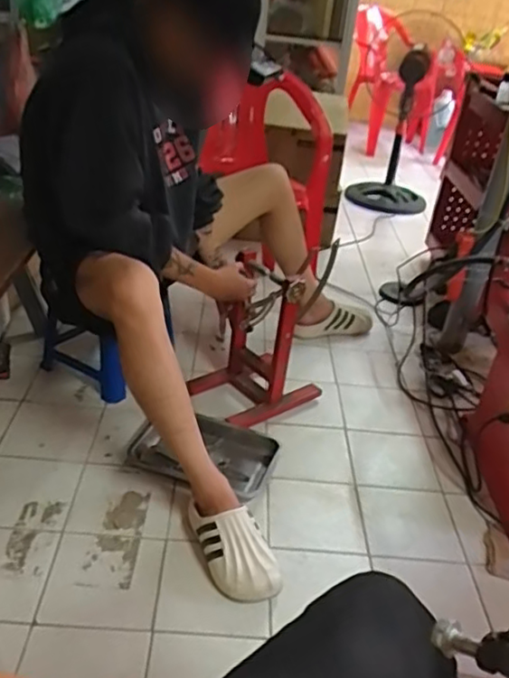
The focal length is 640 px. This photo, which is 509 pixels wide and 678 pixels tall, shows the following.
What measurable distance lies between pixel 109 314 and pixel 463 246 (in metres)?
1.00

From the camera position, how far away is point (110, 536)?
1.20 meters

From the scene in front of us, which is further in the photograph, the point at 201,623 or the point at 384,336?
the point at 384,336

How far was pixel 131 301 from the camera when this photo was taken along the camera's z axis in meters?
1.05

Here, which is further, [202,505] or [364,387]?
[364,387]

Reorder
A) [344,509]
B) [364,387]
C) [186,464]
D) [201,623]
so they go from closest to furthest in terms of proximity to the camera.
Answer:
[201,623] < [186,464] < [344,509] < [364,387]

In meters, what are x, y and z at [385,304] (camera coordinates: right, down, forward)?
(0.415, -0.108, 2.027)

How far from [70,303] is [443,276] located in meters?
0.95

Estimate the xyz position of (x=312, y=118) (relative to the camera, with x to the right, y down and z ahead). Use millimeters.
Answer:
(163, -621, 1819)

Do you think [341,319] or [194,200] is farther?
[341,319]

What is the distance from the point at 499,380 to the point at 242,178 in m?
0.74

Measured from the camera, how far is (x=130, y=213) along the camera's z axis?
47.79 inches

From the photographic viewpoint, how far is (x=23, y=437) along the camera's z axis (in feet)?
4.59

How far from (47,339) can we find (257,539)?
817mm

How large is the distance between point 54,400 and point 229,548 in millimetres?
624

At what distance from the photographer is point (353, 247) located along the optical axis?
2.42 meters

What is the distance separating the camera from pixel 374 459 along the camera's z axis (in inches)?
57.44

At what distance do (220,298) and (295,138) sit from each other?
96.3cm

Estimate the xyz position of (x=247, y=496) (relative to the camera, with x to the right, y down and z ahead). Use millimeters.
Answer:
(-15, 325, 1306)

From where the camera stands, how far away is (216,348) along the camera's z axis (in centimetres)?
178.7

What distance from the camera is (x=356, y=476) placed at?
1.41 meters

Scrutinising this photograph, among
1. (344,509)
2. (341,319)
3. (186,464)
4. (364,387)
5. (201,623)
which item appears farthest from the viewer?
(341,319)

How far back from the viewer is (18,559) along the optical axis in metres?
1.14
